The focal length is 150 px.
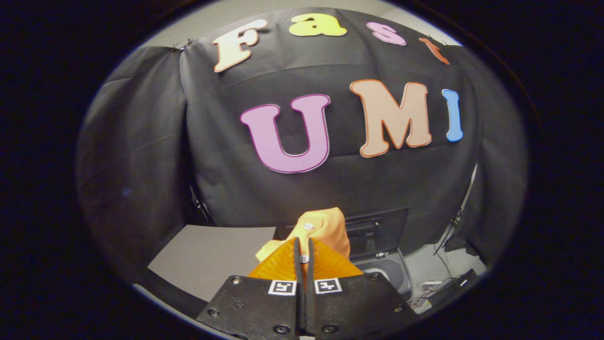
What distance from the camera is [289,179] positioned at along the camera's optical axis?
61.0 cm

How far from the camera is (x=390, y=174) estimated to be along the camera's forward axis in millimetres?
593

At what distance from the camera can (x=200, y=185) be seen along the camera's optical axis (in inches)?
23.69

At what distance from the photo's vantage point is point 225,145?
56.1 cm

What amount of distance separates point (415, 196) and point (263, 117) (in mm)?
811

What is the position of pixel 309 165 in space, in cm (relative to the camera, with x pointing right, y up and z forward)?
(1.3, 4.9, 58.3)

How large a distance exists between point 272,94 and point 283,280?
57.6 cm

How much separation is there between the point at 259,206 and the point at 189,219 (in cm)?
35.0

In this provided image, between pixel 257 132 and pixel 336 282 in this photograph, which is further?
pixel 257 132

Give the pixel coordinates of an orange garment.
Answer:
(323, 226)

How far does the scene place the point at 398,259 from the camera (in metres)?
0.365

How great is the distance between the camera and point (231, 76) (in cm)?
43.8

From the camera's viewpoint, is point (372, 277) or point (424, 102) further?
point (424, 102)

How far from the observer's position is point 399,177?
23.49 inches

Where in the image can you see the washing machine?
[391,271]

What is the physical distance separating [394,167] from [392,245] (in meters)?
0.362

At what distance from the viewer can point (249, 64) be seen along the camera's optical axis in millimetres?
416

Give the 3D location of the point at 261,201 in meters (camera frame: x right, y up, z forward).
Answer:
(-0.197, -0.129, 0.652)

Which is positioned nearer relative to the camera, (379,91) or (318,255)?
(318,255)
